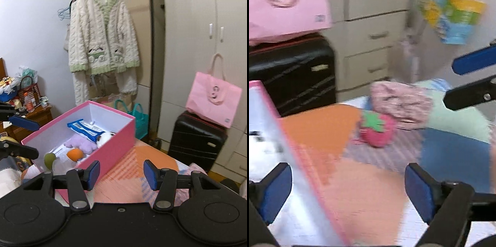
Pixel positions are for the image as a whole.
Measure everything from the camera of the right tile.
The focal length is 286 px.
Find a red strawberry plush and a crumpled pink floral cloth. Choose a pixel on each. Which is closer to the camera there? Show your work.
Red strawberry plush: at (377, 127), depth ≈ 43.2 cm
Crumpled pink floral cloth: at (401, 101), depth ≈ 49.1 cm
Comparison: 43.2 < 49.1
Closer: red strawberry plush
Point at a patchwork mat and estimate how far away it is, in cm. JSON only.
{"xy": [380, 183], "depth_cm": 39.2}
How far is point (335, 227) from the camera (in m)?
0.23
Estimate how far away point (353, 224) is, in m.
0.34
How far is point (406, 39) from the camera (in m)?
1.32
